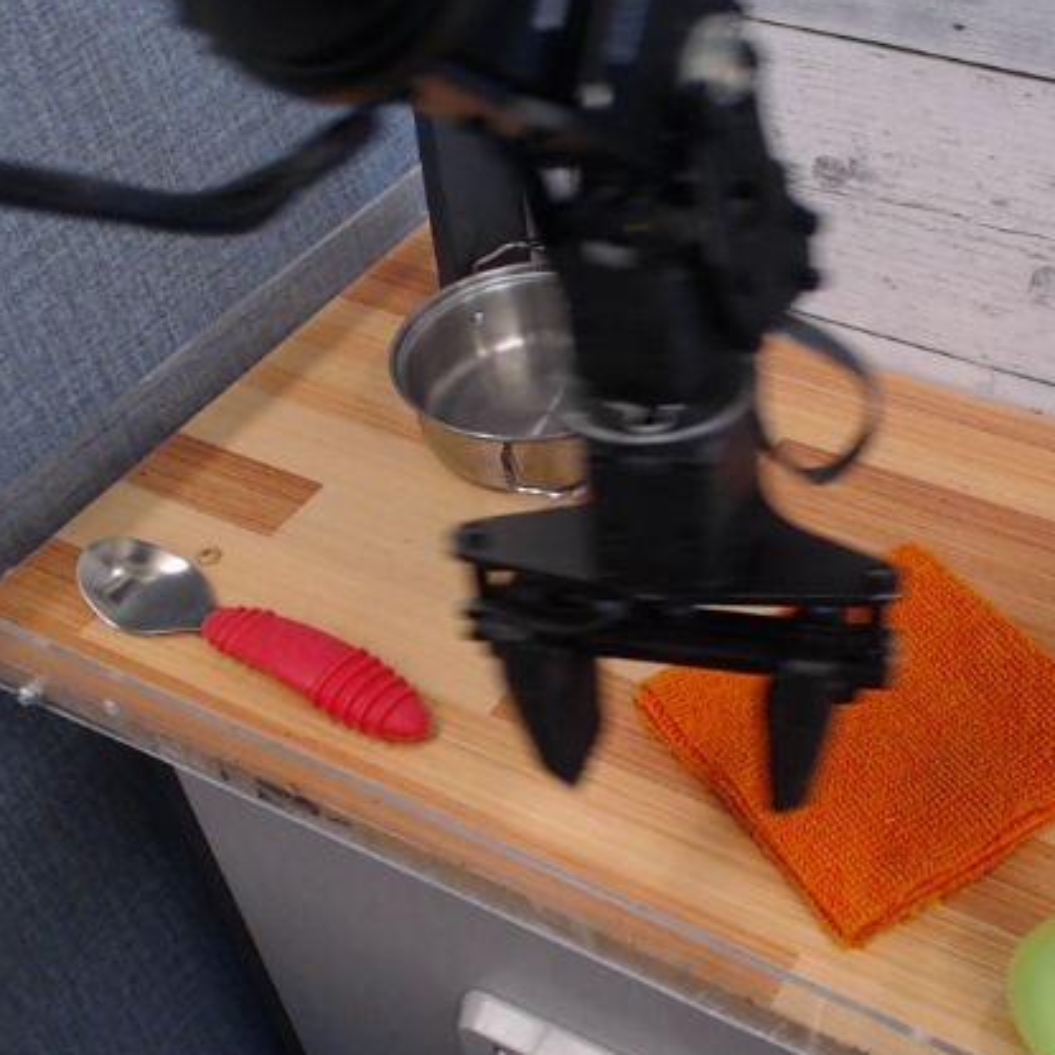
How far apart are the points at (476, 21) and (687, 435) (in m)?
0.11
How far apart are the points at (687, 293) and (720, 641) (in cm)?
9.2
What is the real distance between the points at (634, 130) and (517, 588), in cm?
13.9
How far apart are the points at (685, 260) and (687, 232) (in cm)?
1.1
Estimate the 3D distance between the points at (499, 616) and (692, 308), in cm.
9.7
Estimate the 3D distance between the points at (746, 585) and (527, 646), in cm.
5.4
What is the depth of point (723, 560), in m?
0.33
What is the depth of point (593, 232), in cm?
29.1
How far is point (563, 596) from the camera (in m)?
0.36
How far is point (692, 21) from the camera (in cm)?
24.2
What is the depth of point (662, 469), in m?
0.31
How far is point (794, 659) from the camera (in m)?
0.34
